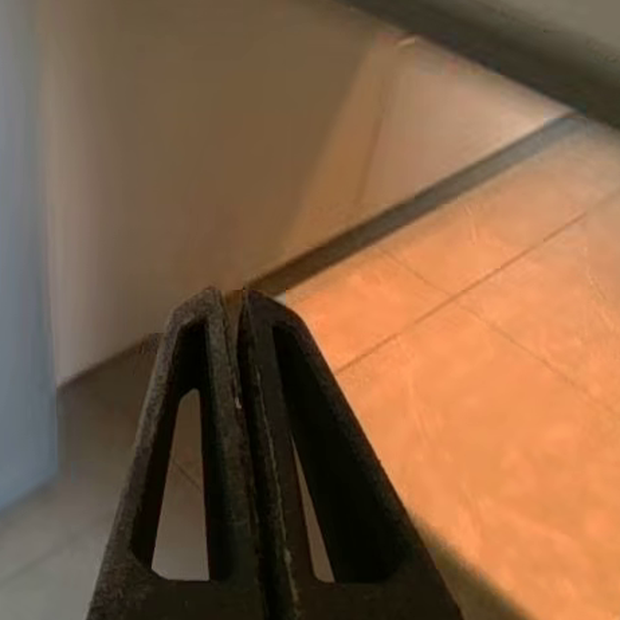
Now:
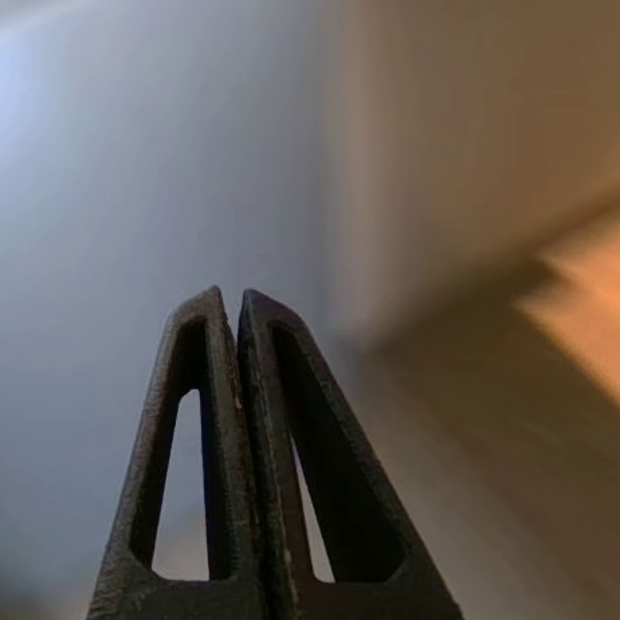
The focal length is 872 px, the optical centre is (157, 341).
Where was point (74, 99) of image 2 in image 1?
out of view
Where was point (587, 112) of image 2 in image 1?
[262, 167]
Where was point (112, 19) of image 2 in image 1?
out of view
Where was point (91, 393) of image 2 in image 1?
out of view
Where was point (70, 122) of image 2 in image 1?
out of view
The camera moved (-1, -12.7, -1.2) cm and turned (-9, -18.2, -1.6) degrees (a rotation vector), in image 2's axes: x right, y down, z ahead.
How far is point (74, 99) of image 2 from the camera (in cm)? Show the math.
Match in image 1: out of view, so can't triangulate
Depth by eye ≈ 61.8 cm
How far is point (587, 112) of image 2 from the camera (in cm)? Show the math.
Match in image 1: (262, 167)
Lens distortion: small
Corrected for the turn = (262, 167) rotated by (9, 18.2, 1.6) degrees = (586, 0)
Shift in y = 0 - 112 = -112 px
Pixels from centre = 0 - 341 = -341 px
Depth = (focal length × move down - pixels from centre × move ahead) / shift = (872 × (-12.7) - (-341) × (-1.2)) / (-112) = (-11074.4 - 409.2) / (-112) = -11483.6 / (-112) = 102.5 cm
